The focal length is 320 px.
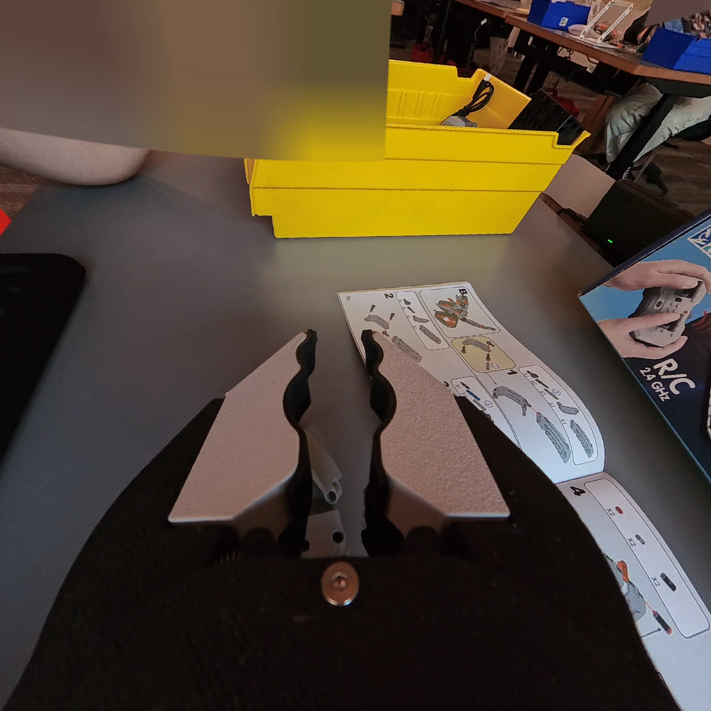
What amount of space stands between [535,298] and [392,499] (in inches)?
11.50

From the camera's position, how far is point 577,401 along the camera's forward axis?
20.7 centimetres

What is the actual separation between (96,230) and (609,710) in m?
0.387

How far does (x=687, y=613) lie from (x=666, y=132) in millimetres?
2823

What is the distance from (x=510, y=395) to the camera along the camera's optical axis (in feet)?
0.672

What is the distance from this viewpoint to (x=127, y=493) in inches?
2.60

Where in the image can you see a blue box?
(665, 331)

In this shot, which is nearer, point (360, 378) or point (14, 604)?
point (14, 604)

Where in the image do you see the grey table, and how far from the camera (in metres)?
[171,310], 0.233 metres

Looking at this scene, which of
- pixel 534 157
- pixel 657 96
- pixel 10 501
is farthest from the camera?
pixel 657 96

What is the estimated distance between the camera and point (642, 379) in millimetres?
212

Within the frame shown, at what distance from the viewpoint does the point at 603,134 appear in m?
2.740

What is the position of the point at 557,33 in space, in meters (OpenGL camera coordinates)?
(1.060, 1.695, -1.759)

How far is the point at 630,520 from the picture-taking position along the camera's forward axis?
0.578 ft

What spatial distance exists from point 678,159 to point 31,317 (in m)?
4.691

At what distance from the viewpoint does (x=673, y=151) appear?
3.232m

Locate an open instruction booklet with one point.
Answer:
[480, 372]

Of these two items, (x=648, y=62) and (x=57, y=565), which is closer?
(x=57, y=565)

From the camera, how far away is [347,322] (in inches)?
9.80

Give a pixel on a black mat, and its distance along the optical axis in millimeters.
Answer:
(6, 351), 174 millimeters

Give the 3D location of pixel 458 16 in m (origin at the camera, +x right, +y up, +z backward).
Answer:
(0.822, 2.722, -2.659)
